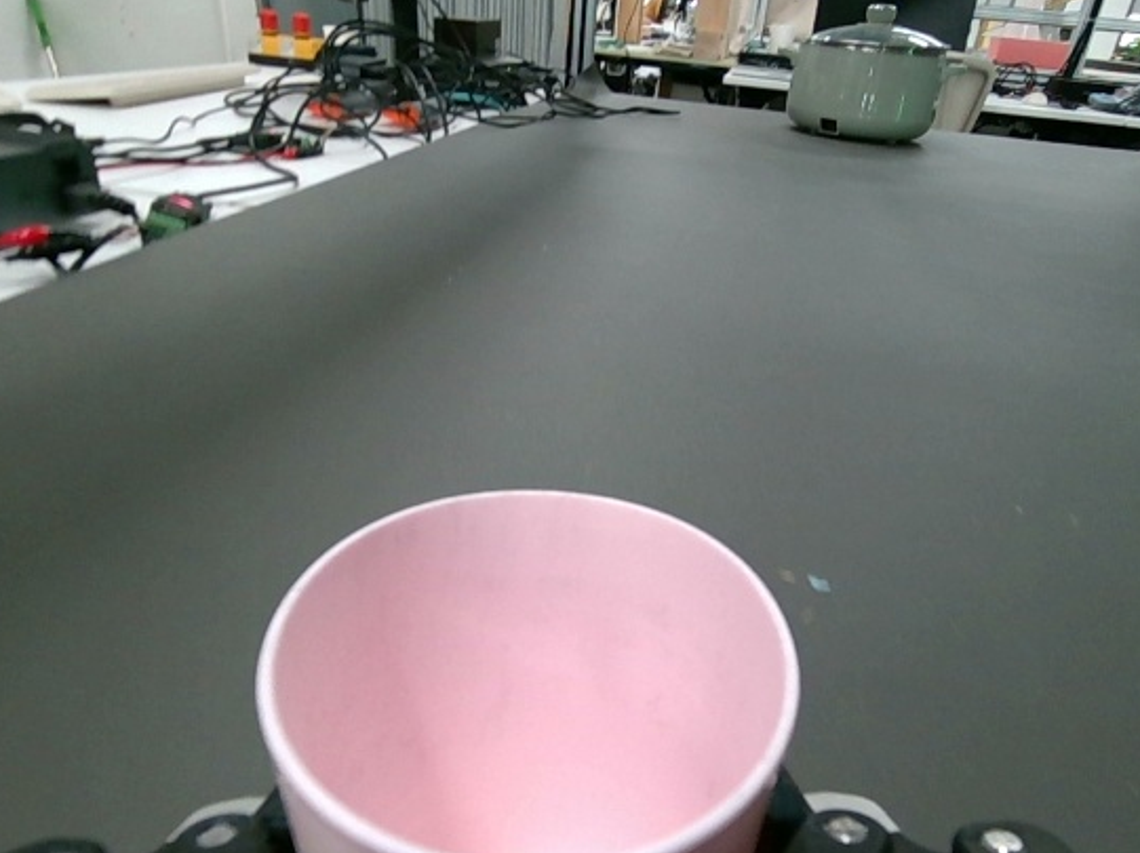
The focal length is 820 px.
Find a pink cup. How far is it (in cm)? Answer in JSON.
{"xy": [529, 693], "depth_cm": 15.3}
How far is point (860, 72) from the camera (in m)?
1.280
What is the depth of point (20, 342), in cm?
39.8
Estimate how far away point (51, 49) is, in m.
2.452
